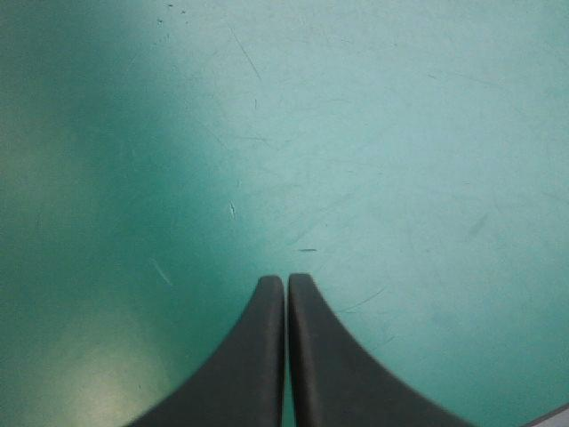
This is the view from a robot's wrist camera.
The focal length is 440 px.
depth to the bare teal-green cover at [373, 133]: 0.275 meters
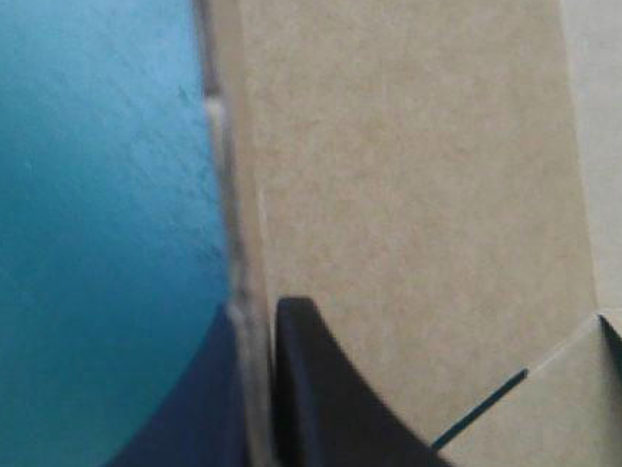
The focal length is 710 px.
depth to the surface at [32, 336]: 0.317 meters
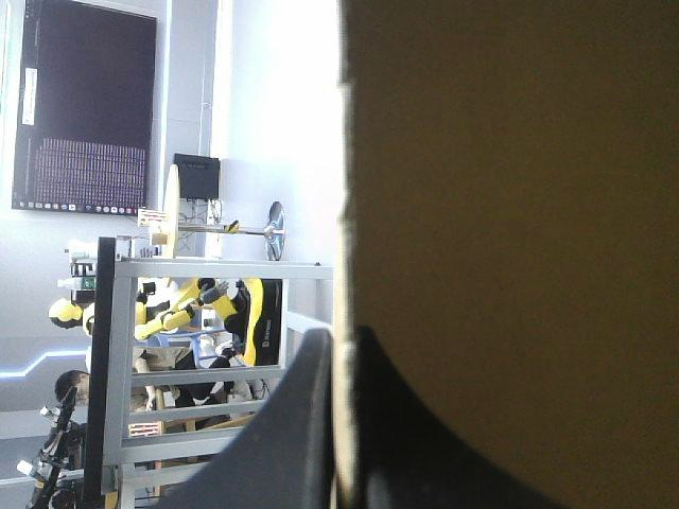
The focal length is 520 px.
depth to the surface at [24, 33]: 4.359 meters
